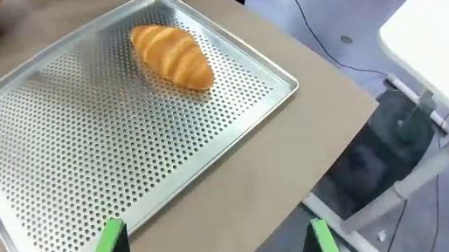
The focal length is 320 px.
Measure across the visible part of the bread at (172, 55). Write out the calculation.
Actual size: about 6.6 cm
Opposite edges: (163, 76), (185, 31)
Size in the image = sqrt((185 - 163)^2 + (76 - 31)^2) = 50 px
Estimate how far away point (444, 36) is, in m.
0.545
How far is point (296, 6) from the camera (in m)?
1.982
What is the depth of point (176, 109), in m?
0.387
